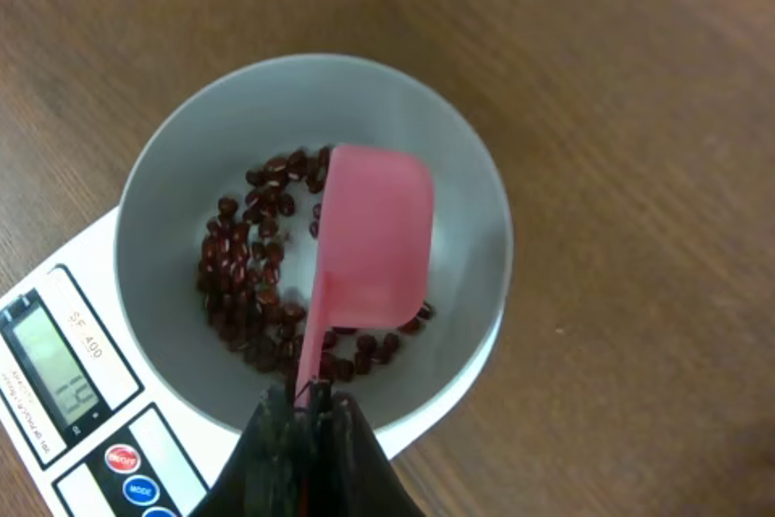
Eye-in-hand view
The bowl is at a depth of 19 centimetres.
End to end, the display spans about 5 centimetres.
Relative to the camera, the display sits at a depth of 22 centimetres.
